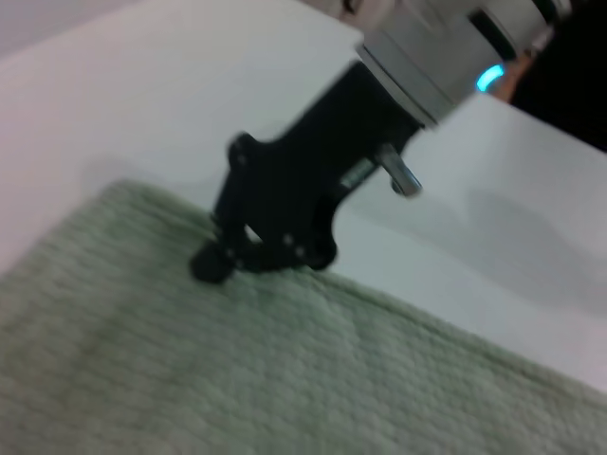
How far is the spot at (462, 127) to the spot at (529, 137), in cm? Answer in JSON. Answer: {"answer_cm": 9.0}
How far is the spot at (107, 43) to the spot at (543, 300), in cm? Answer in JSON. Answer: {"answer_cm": 41.1}
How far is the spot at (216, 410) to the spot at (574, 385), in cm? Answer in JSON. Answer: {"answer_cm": 22.4}
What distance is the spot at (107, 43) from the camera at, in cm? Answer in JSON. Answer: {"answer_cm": 50.0}
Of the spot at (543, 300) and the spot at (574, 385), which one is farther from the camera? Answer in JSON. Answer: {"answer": "spot at (543, 300)"}
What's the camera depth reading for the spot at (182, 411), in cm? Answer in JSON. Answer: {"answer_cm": 27.0}
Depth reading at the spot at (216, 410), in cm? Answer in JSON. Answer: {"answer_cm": 27.5}
